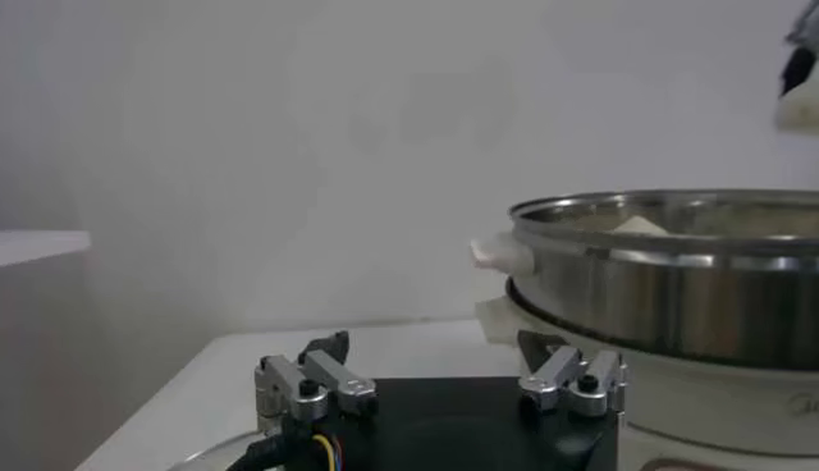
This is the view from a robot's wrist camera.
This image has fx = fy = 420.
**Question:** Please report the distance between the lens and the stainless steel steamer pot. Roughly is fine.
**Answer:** 9 inches

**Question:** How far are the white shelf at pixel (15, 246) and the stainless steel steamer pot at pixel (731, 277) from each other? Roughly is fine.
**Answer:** 23 inches

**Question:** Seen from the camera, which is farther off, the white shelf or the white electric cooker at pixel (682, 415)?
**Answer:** the white shelf

